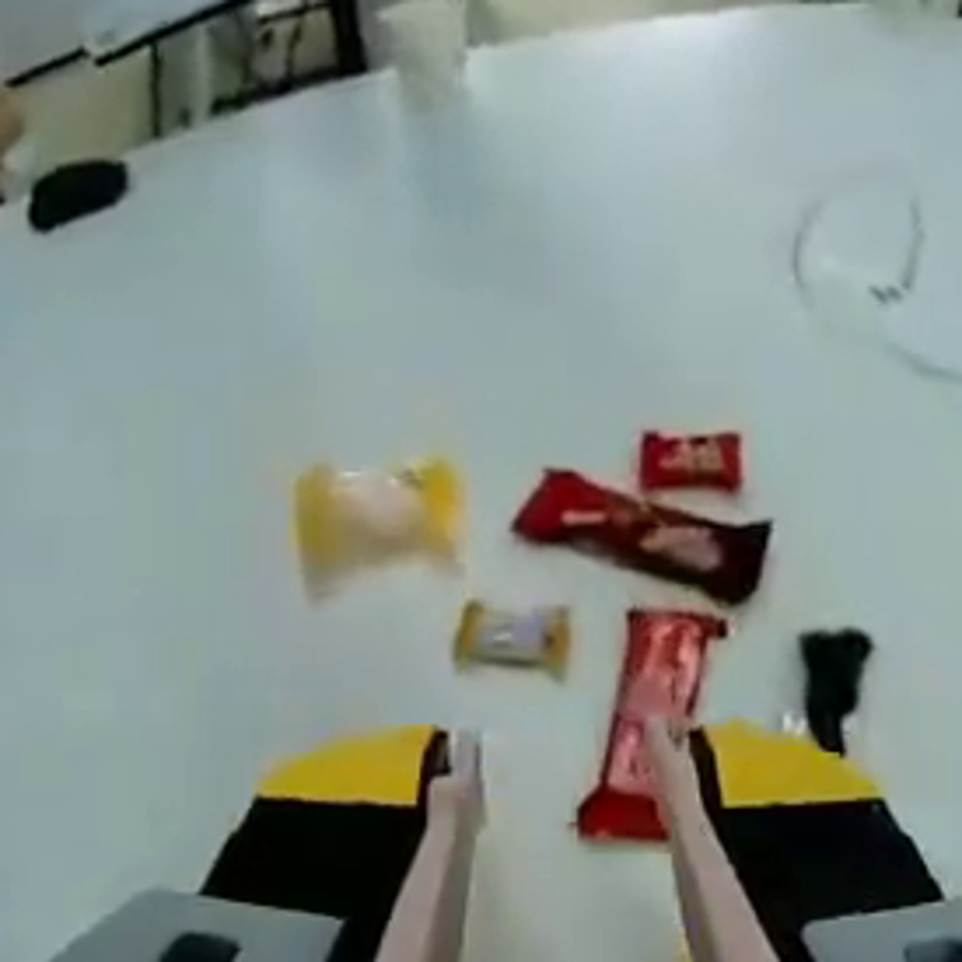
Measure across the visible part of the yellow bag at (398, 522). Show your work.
True size ~ 6.9 cm
Edge pixels: (296, 532), (463, 516)
Size in the image = sqrt((463 - 296)**2 + (532 - 516)**2) = 168 px
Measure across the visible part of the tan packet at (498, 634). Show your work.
True size ~ 4.1 cm
Edge pixels: (455, 630), (566, 642)
Size in the image = sqrt((566 - 455)**2 + (642 - 630)**2) = 112 px
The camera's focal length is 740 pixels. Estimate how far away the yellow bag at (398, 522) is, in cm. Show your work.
Depth = focal length * true size / size in the image = 740 * 6.9 / 168 = 30.4 cm
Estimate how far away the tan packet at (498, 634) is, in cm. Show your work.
Depth = focal length * true size / size in the image = 740 * 4.1 / 112 = 27.1 cm
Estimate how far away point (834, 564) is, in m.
0.278
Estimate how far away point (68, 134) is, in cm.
265.6
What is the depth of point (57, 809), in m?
0.198
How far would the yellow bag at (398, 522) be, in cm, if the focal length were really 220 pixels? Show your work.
Depth = focal length * true size / size in the image = 220 * 6.9 / 168 = 9.0 cm
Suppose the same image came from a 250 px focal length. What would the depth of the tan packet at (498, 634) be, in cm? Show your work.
Depth = focal length * true size / size in the image = 250 * 4.1 / 112 = 9.2 cm
